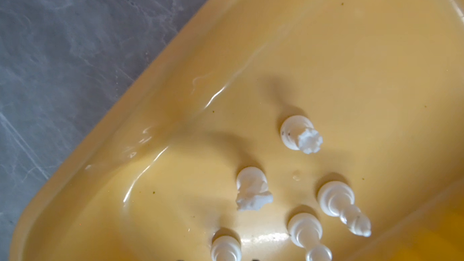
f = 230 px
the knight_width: 18 mm
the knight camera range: 117 mm
